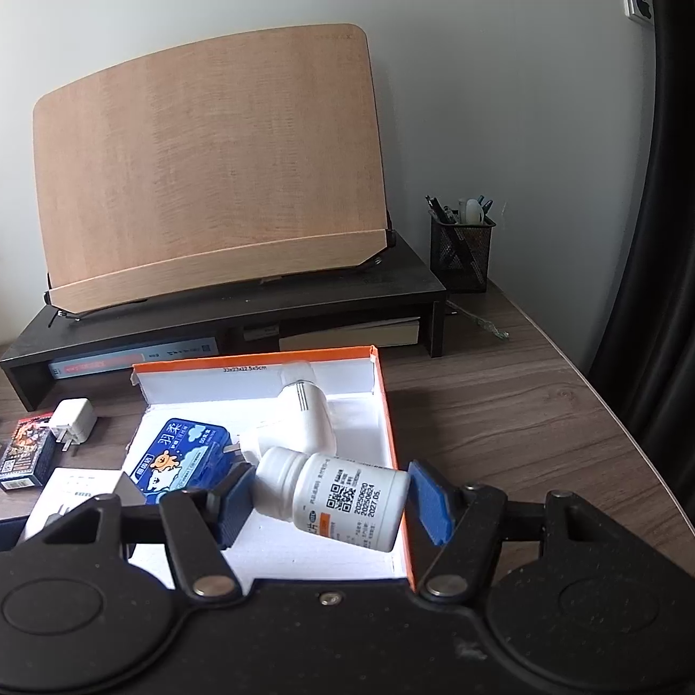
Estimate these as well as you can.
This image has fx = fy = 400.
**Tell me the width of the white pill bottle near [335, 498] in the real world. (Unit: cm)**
My estimate is 2.6 cm.

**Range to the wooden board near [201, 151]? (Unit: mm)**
Depth: 344 mm.

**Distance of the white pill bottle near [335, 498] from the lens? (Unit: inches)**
The depth is 4.6 in.

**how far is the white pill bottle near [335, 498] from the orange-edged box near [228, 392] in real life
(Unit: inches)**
Straight line: 10.4 in.

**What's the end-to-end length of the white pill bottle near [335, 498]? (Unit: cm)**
My estimate is 4.7 cm.

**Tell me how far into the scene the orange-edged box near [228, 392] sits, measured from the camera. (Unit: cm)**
Around 36.2 cm.

